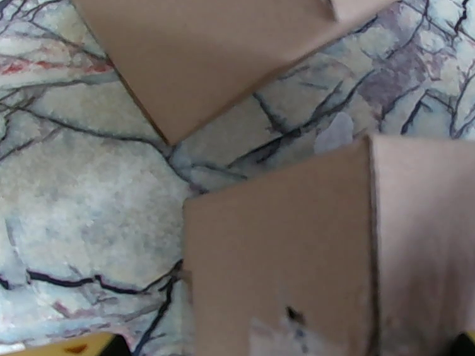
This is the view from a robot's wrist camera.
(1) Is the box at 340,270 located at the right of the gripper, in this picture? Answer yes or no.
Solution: Yes.
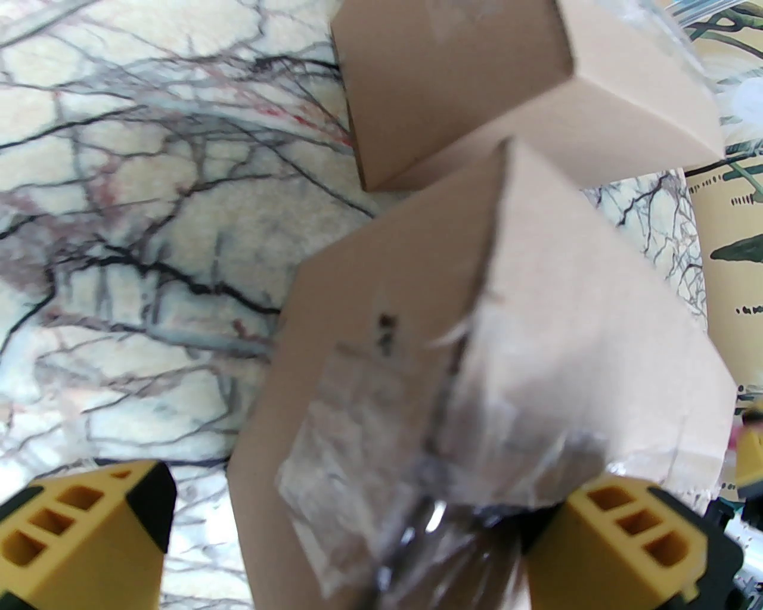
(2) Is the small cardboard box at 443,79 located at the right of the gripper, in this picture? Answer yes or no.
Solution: Yes.
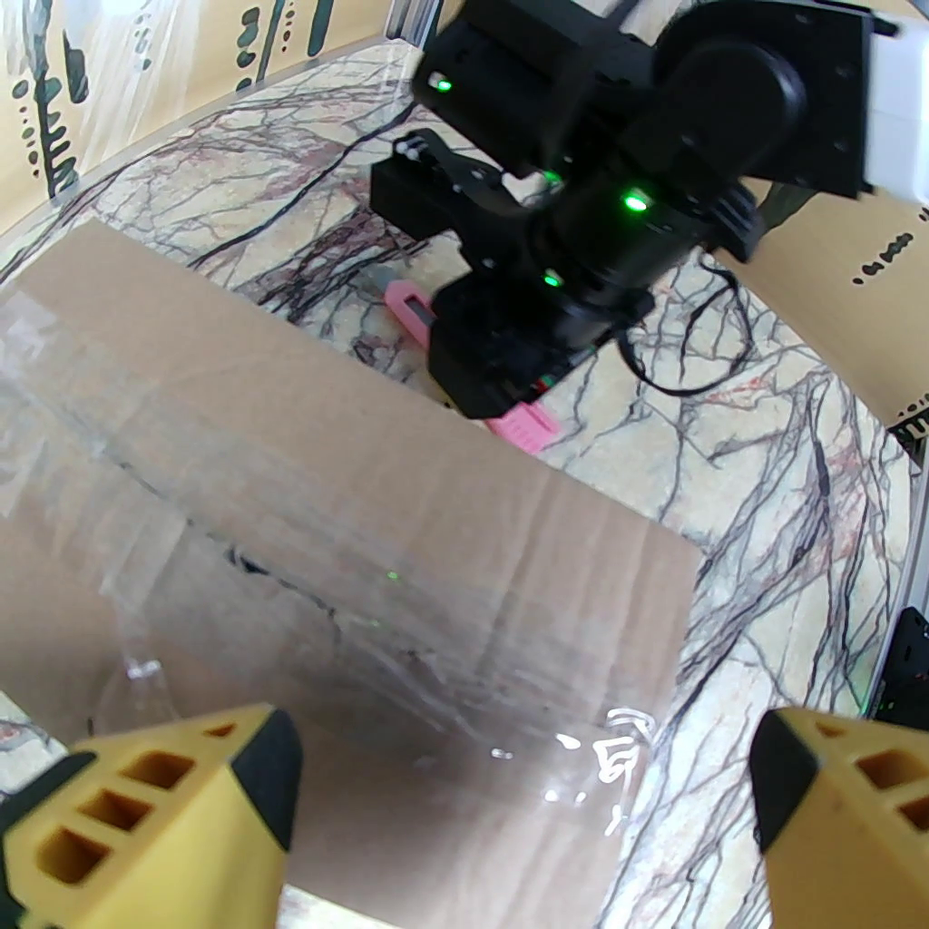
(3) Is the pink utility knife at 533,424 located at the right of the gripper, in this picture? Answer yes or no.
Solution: Yes.
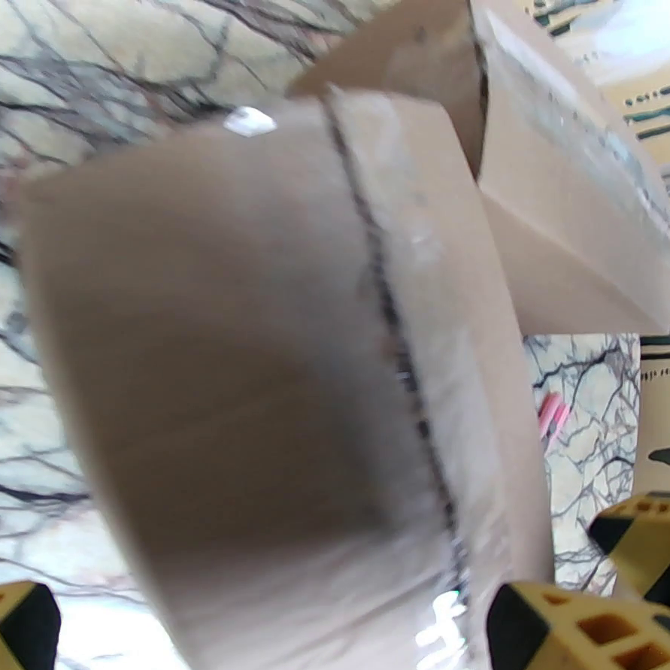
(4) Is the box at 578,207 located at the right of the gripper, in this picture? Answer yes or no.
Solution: Yes.
